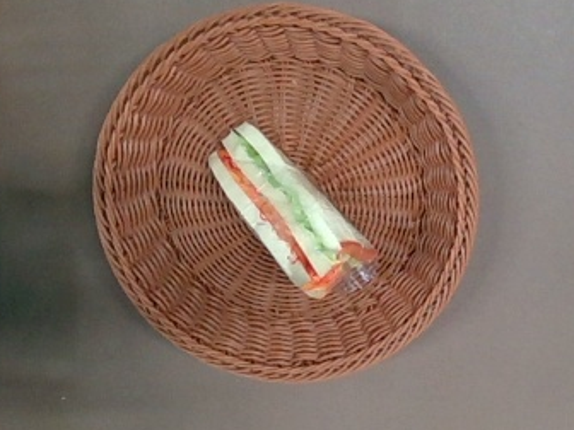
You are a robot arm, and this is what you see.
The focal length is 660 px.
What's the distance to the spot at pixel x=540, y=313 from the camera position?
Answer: About 56.9 centimetres
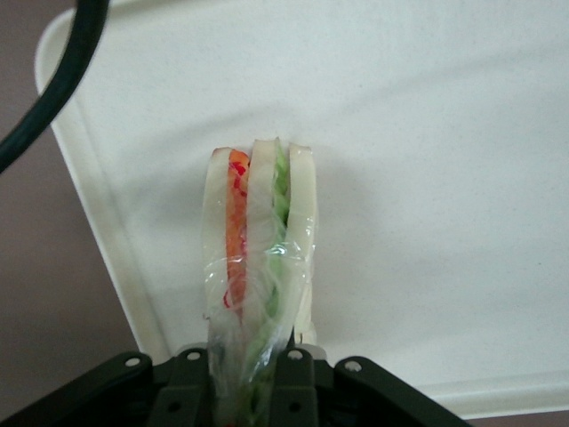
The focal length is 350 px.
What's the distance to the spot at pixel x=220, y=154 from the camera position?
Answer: About 16.7 centimetres
